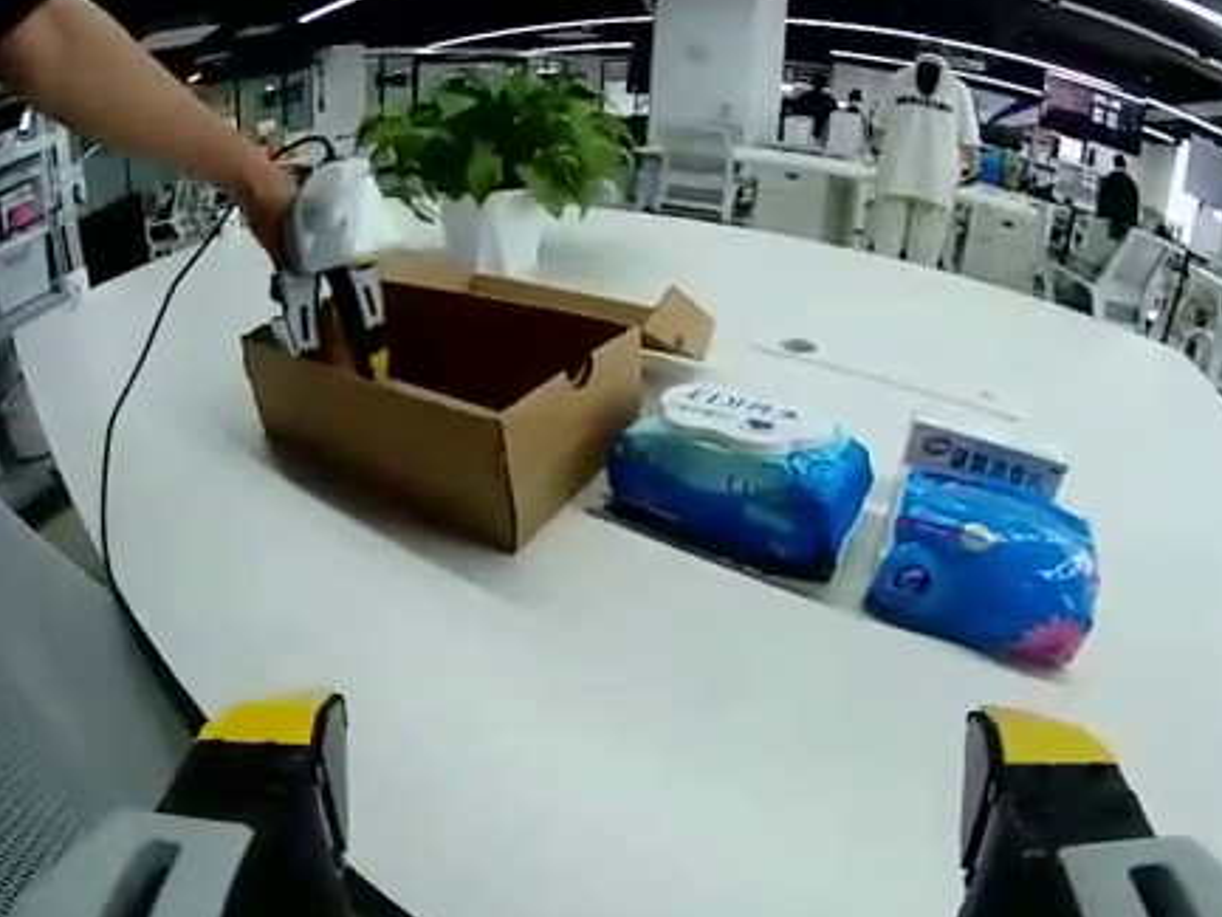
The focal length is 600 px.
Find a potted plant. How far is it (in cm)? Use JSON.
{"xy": [509, 150], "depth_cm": 69.1}
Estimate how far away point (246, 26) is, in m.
3.98
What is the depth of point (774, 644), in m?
0.29
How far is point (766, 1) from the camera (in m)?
4.56
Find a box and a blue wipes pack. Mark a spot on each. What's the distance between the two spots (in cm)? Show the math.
Box: at (472, 342), depth ≈ 47.9 cm
Blue wipes pack: at (749, 481), depth ≈ 32.8 cm
Offset in the image plane ≈ 23.0 cm
Depth offset = 47.9 - 32.8 = 15.1 cm
Total distance = √(offset in the image plane² + depth offset²) = √(23.0² + 15.1²) = 27.5 cm
